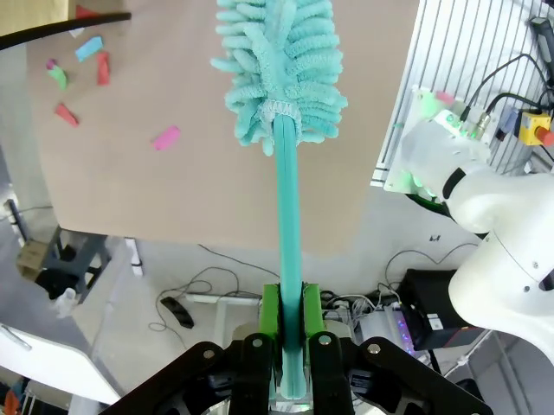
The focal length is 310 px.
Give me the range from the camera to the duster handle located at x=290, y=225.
Maybe 13.4 cm.

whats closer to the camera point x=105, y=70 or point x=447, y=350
Point x=105, y=70 is nearer.

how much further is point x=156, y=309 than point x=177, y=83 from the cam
Depth difference is 173.5 cm.

